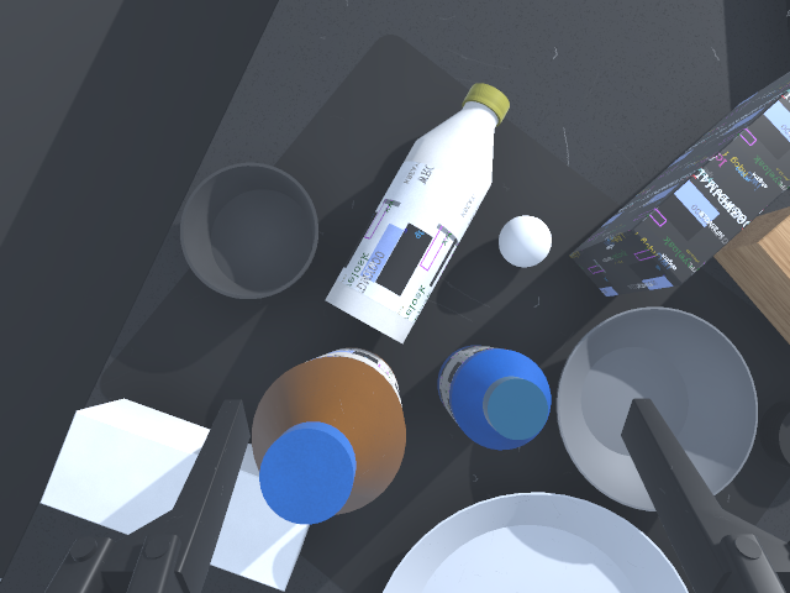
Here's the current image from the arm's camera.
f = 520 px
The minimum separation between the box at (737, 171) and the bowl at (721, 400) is 0.011 m.
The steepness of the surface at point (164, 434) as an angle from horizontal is 90 degrees.
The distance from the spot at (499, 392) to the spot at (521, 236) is 0.131 m.
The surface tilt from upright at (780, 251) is 90 degrees.
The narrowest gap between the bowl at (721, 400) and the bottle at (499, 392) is 0.020 m.
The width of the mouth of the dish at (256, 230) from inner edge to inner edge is 0.087 m.
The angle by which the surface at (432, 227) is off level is 20 degrees.
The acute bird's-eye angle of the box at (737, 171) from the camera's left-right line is 41 degrees.
